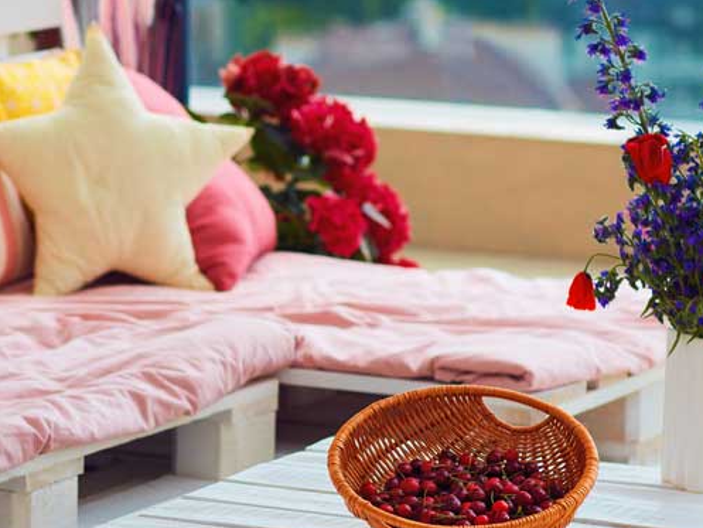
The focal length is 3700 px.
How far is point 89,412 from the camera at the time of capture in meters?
5.13

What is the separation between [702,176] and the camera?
4.43 m

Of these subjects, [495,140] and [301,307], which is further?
[495,140]

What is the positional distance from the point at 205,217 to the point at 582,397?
3.73 ft

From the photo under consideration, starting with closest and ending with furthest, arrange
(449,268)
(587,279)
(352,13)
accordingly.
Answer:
(587,279), (449,268), (352,13)

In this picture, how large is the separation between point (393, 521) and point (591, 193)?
18.4 ft

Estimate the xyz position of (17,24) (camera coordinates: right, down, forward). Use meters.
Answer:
(-0.67, -0.48, 7.45)

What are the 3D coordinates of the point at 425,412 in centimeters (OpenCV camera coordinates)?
(9, 18, 457)

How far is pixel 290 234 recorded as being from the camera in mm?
7328

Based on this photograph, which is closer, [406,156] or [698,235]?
[698,235]

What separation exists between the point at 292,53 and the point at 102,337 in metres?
5.62

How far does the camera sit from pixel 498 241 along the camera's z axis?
9.92m

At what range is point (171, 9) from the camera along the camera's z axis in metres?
8.90

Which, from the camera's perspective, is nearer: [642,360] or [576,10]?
[642,360]

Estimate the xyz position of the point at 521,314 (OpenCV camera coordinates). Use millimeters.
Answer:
(289, 87, 6330)

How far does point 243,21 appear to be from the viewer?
11.6 meters

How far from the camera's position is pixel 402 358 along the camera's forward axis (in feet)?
19.1

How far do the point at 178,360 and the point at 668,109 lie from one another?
222 inches

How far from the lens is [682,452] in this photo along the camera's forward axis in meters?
4.63

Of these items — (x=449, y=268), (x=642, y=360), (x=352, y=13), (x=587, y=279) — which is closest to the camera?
(x=587, y=279)

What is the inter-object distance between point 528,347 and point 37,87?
147cm

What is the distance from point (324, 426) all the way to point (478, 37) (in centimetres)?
508

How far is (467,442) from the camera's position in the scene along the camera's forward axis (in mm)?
4552
